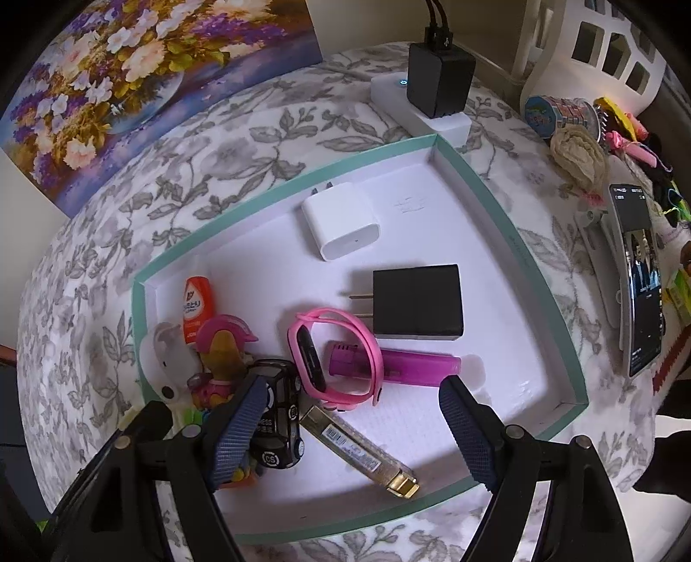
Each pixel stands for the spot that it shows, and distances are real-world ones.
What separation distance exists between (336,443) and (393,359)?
0.194 feet

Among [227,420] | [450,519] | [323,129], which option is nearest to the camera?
[227,420]

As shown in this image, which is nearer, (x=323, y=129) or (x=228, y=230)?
(x=228, y=230)

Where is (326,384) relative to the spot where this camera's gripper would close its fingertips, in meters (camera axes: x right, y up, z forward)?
(-0.016, -0.014, 0.033)

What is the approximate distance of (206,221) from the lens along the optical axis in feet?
0.699

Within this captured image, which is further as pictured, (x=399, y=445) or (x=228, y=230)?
(x=228, y=230)

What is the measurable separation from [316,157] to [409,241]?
0.121 meters

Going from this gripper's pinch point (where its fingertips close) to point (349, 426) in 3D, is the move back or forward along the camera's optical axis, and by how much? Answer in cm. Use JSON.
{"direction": "forward", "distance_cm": 2.0}

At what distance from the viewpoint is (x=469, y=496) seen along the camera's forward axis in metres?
0.132

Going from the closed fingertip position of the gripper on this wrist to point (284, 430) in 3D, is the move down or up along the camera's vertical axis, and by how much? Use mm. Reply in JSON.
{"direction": "down", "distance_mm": 36}

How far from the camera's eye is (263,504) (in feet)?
0.479

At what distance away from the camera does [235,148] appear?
0.772ft

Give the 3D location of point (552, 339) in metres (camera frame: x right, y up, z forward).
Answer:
(0.135, -0.023, 0.139)

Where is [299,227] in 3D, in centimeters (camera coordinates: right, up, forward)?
(-3.8, 5.9, 19.4)

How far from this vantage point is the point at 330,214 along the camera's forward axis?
16.4cm

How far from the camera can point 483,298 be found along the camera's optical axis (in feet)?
0.536

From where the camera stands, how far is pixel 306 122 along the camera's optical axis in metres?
0.230

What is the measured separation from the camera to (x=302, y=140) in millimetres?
224

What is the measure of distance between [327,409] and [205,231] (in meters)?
0.158

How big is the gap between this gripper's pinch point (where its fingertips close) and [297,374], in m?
0.046

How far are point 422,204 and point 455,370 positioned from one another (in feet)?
0.401

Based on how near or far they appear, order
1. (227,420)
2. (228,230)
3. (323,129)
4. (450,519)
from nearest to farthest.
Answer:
(227,420), (450,519), (228,230), (323,129)

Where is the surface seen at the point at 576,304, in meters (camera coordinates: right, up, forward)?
(0.178, 0.000, 0.153)

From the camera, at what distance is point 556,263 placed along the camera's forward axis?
0.164 meters

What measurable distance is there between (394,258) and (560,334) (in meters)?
0.126

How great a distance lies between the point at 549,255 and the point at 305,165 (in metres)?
0.223

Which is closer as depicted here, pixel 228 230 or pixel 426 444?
pixel 426 444
